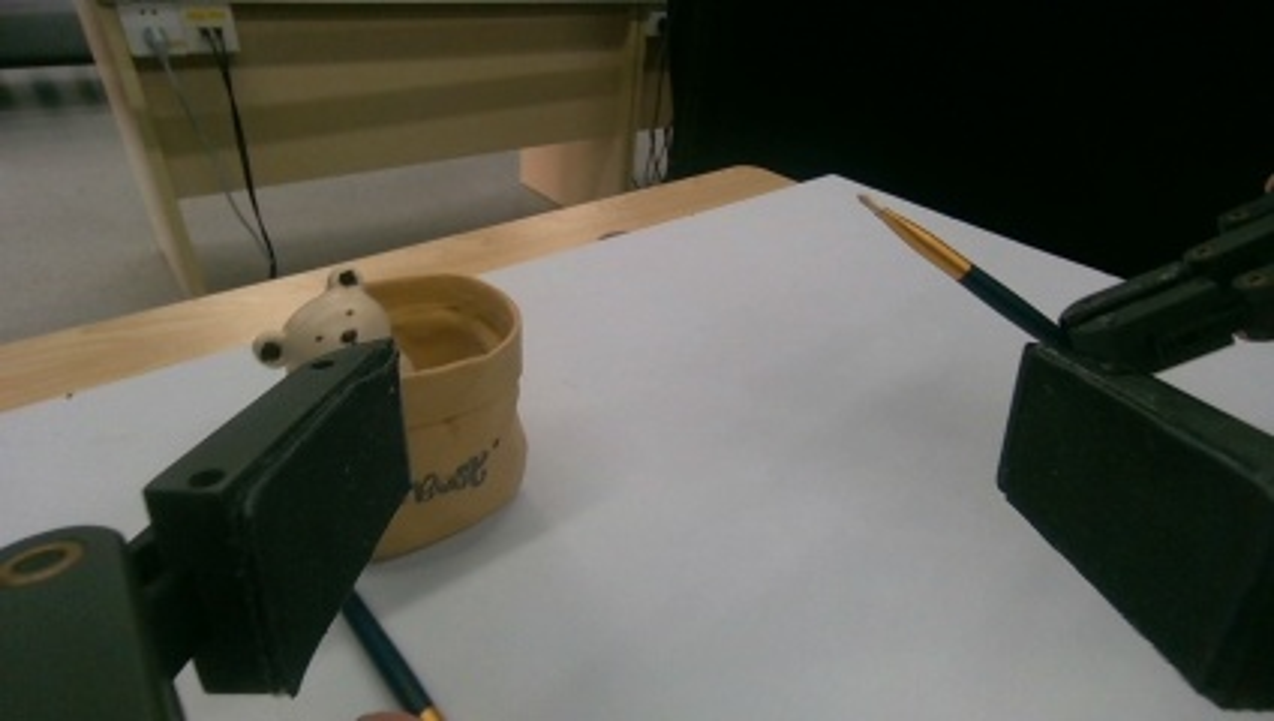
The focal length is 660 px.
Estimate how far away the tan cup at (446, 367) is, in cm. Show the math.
Physical size ≈ 9.6 cm
Edge pixels: (444, 274), (450, 532)
Apparent size = √((450 - 444)² + (532 - 274)²) = 258 px
Depth = focal length × physical size / apparent size = 660 × 9.6 / 258 = 24.6 cm
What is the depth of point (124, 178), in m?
2.234
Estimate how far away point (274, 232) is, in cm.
198.0
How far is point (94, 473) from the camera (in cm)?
25.3
